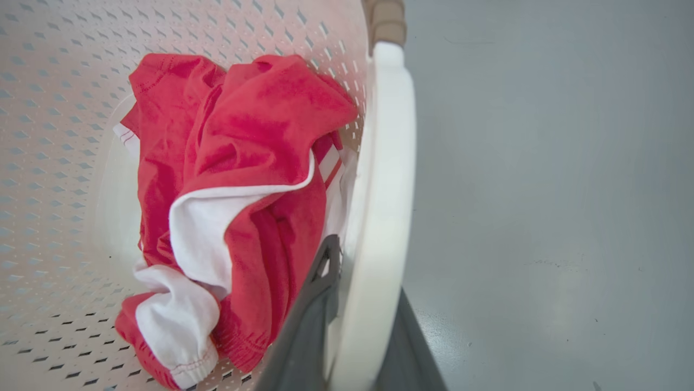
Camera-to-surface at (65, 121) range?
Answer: 184 mm.
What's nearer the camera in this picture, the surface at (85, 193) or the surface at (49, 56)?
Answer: The surface at (49, 56).
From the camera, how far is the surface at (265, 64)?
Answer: 159 mm.
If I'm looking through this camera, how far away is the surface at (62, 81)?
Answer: 174 mm.
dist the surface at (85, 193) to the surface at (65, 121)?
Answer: 55 mm.
